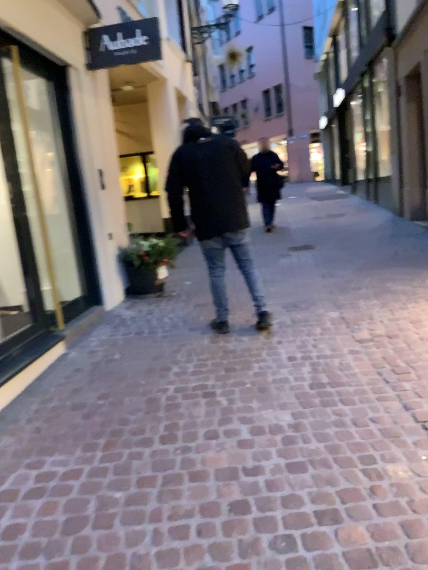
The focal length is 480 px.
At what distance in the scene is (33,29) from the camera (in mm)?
3615

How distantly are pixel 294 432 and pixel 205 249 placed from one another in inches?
69.9

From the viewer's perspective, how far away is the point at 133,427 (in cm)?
247

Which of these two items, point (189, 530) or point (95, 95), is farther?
point (95, 95)

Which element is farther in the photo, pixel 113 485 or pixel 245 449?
pixel 245 449

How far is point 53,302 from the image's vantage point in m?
3.82

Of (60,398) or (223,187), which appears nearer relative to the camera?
(60,398)

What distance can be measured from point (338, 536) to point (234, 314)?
2.68 meters

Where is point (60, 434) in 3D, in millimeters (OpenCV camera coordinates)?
(-783, 797, 2453)

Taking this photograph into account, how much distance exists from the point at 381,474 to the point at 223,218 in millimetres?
2071

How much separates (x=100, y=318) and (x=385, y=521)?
3.17m

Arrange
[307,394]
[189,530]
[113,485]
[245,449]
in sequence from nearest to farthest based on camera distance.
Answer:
[189,530] → [113,485] → [245,449] → [307,394]

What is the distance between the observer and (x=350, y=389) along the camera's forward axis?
107 inches

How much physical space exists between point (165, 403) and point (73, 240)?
244cm

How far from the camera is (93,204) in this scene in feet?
15.2

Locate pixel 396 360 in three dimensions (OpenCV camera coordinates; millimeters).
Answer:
(1177, 525, 3066)

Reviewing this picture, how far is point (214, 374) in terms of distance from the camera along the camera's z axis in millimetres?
3055

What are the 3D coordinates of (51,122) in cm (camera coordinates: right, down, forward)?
(-148, -143, 439)

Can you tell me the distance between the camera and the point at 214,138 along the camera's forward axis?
140 inches

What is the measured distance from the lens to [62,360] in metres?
3.46

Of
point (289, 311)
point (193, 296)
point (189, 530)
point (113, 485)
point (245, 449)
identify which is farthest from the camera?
point (193, 296)

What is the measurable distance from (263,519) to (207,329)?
7.26 ft

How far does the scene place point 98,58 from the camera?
4.57 meters
